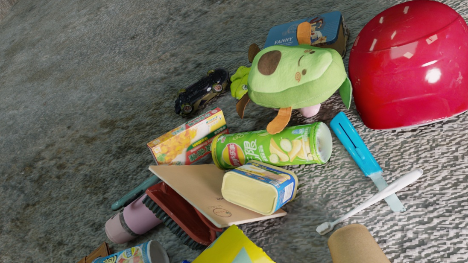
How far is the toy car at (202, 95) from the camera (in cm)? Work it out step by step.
Opposite edges: (175, 111), (228, 72)
True size across the view ≈ 15.4 cm
Size in pixels = √((228 − 175)² + (111 − 72)²) = 66 px
Focal length ≈ 390 px
Distance = focal length × true size / size in pixels = 390 × 15.4 / 66 = 91.0 cm
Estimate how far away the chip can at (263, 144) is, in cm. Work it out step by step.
Opposite edges: (210, 150), (332, 142)
True size across the view ≈ 21.8 cm
Size in pixels = √((332 − 210)² + (150 − 142)²) = 122 px
Distance = focal length × true size / size in pixels = 390 × 21.8 / 122 = 69.7 cm
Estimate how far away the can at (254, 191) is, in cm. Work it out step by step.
Opposite edges: (224, 175), (293, 198)
True size across the view ≈ 12.0 cm
Size in pixels = √((293 − 224)² + (198 − 175)²) = 73 px
Distance = focal length × true size / size in pixels = 390 × 12.0 / 73 = 64.1 cm
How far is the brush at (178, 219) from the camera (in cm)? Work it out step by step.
Opposite edges: (146, 190), (211, 243)
True size across the view ≈ 14.8 cm
Size in pixels = √((211 − 146)² + (243 − 190)²) = 84 px
Distance = focal length × true size / size in pixels = 390 × 14.8 / 84 = 68.7 cm
